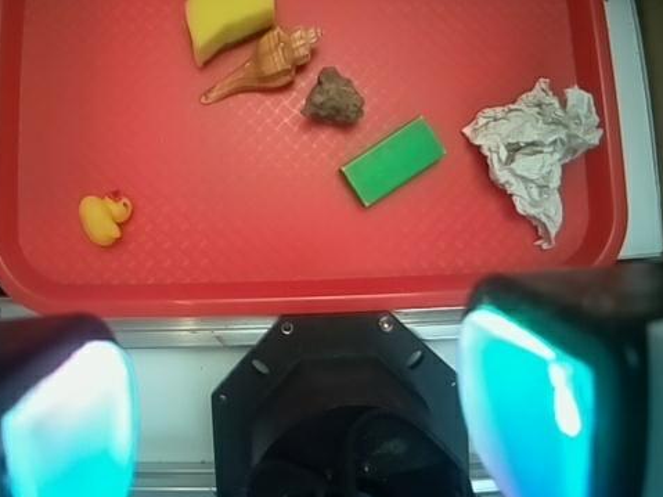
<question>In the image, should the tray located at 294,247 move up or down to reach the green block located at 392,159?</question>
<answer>up</answer>
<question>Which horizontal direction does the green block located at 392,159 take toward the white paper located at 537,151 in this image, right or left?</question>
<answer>right</answer>
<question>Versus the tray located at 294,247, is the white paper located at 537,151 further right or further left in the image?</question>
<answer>right</answer>
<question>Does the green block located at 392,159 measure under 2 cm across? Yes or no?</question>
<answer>No</answer>
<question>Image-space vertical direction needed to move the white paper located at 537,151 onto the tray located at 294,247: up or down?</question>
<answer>down</answer>
